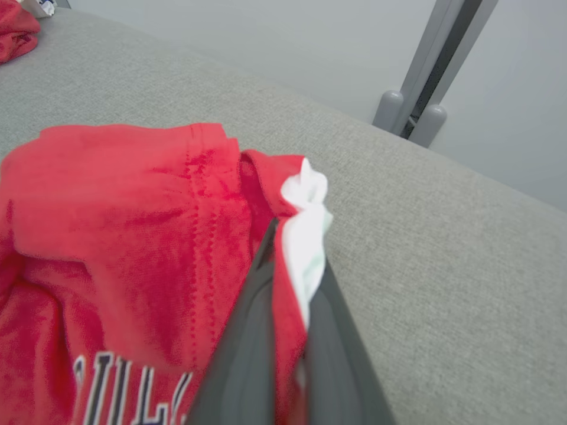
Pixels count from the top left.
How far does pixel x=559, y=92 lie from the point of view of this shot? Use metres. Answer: Roughly 0.37 m.
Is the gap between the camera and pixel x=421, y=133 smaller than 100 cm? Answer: Yes
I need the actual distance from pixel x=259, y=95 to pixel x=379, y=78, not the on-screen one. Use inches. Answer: Somewhere around 12 in.
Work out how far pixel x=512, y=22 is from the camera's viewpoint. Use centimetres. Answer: That's 35 cm.
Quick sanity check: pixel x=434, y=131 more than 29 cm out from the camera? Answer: Yes
